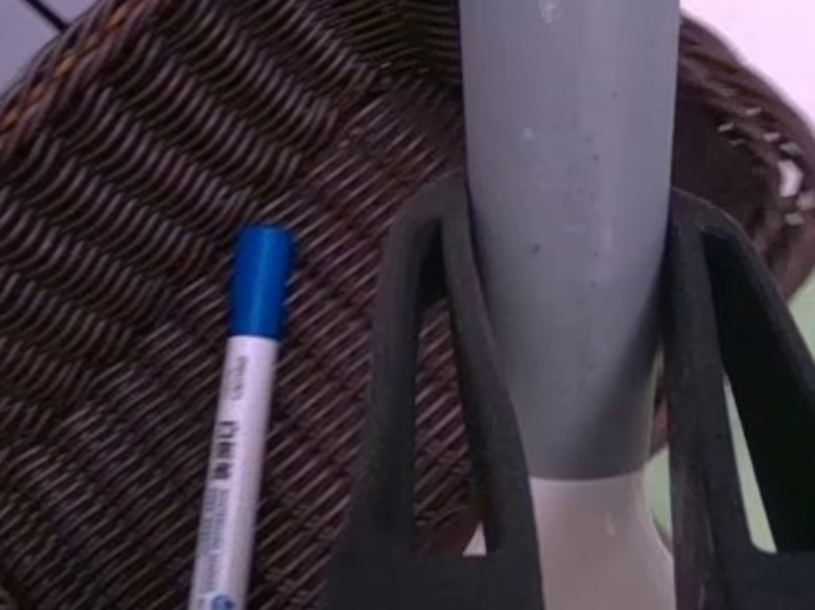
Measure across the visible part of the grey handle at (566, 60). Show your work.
Real size ≈ 2.8 cm
Edges: (463, 60), (675, 60)
Apparent size = 675 - 463 = 212 px
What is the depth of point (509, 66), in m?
0.142
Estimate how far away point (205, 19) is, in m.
0.332
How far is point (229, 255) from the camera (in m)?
0.394
